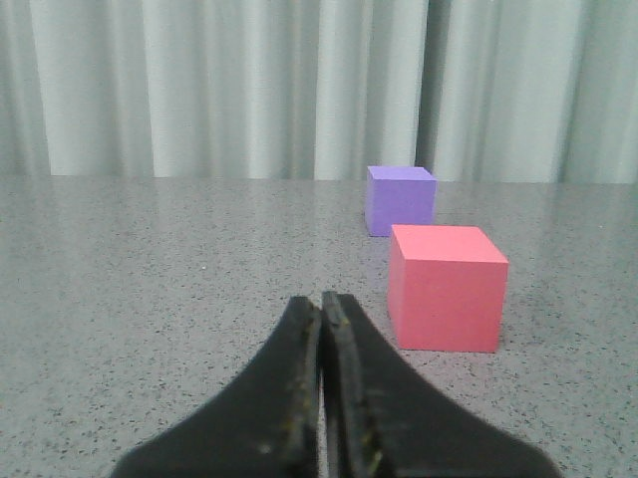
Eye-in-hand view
The point at (444, 228): less than 6 inches from camera?
Answer:
No.
The point at (379, 75): less than 60 inches from camera?
Answer:
Yes.
The point at (276, 268): less than 7 inches from camera?
Answer:
No.
The point at (217, 283): less than 9.1 inches from camera?
Answer:
No.
The point at (317, 269): less than 8 inches from camera?
Answer:
No.
The point at (370, 316): less than 17 inches from camera?
Answer:
Yes.
Depth estimate for the point at (227, 331), please. Answer in inches. Tell me briefly.
Answer:
Looking through the camera, the point at (227, 331) is about 12.5 inches away.
What's the as-the-crow-flies distance from the point at (317, 269) to the point at (217, 283)? Answer in inches. Tell me briefly.
Answer:
The distance of the point at (317, 269) from the point at (217, 283) is about 3.3 inches.
